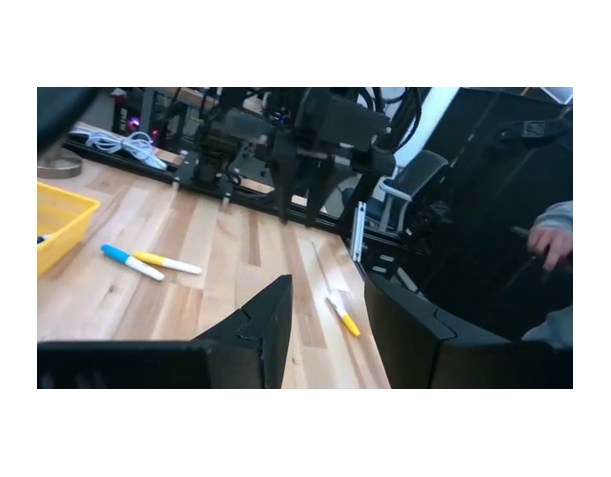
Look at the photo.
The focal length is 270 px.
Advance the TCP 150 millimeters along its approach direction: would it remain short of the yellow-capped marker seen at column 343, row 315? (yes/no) yes
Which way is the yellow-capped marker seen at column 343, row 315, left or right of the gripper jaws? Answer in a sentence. Measured against the claw, the yellow-capped marker seen at column 343, row 315 lies right.
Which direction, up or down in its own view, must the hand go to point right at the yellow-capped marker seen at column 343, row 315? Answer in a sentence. For the jaws to point directly at the yellow-capped marker seen at column 343, row 315, the camera frame direction is down.
